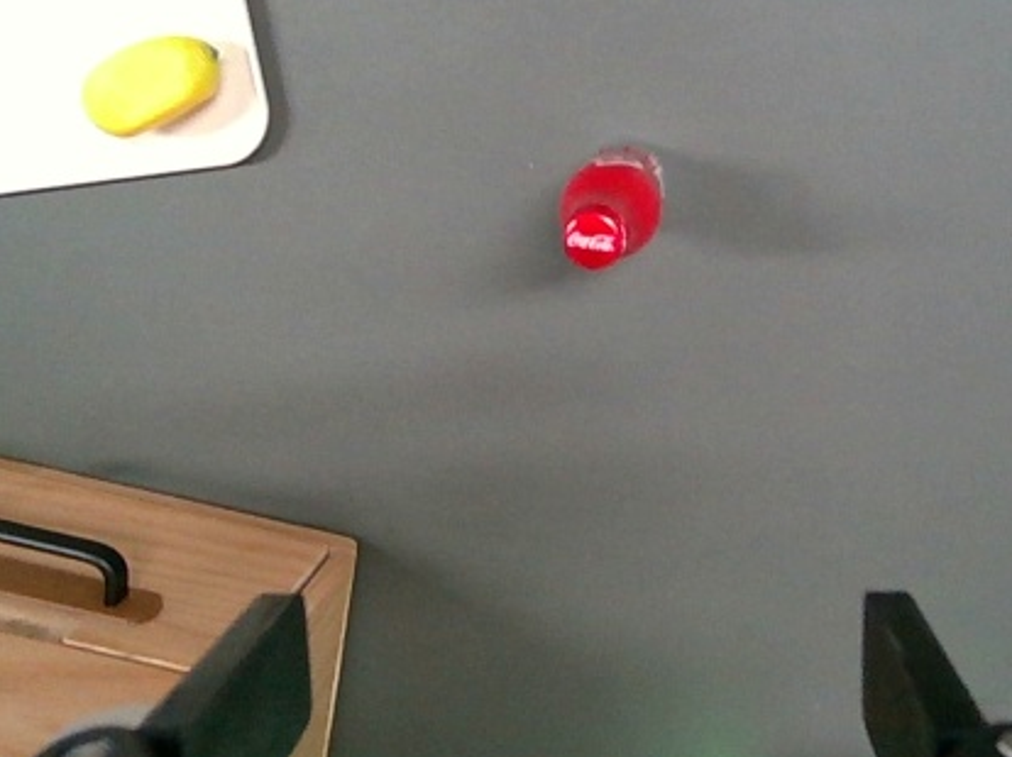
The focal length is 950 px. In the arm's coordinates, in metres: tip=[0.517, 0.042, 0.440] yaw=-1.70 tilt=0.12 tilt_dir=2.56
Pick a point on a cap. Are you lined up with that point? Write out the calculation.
Cap: pixel (592, 228)
Where the gripper would land: (655, 219)
Error right in the image ≈ -0.025 m
Error up in the image ≈ 0.013 m
Image right, in the arm's axes = (cos(yaw), sin(yaw)) = (cos(-1.70), sin(-1.70)) = (-0.129, -0.992)
Image up, in the arm's axes = (-sin(yaw), cos(yaw)) = (0.992, -0.129)
Move = error right · image right + error up · image up = -0.025 · (-0.129, -0.992) + 0.013 · (0.992, -0.129) = (0.016, 0.023) m
Target = tip + move = (0.517, 0.042) + (0.016, 0.023) = (0.533, 0.065) m
Distance to move = √(0.016² + 0.023²) = 0.028 m
Lined up (within 0.02 m)? 0.028 ≥ 0.02, so no
